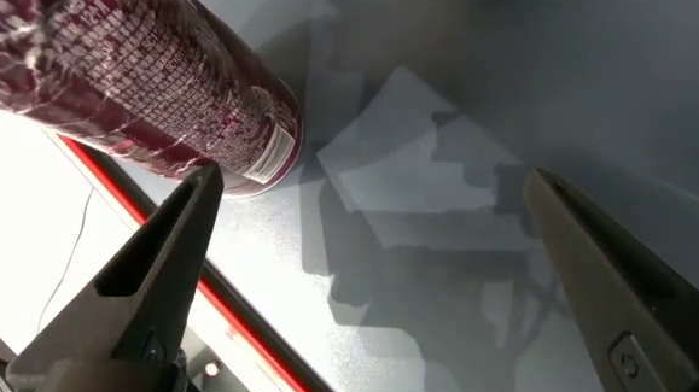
Find the depth of the surface at (452, 237).
About 201 mm
Depth reading at the surface at (295, 12)?
About 218 mm
What's the spatial distance between the surface at (483, 79) and the surface at (452, 237)?
About 85 mm
